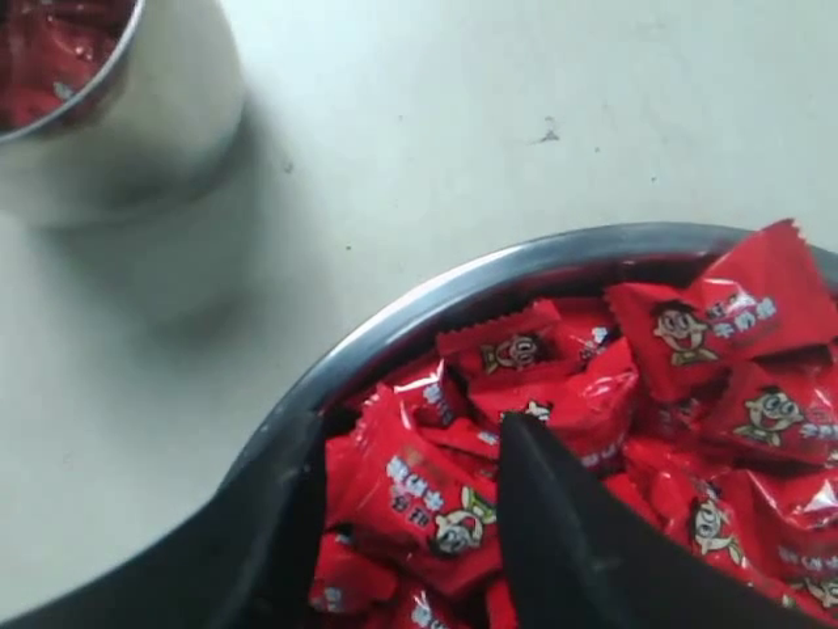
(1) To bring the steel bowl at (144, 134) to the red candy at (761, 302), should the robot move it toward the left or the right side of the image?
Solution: right
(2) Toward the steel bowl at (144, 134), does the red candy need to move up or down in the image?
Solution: up
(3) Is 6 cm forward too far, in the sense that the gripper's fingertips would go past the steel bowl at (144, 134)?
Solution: yes
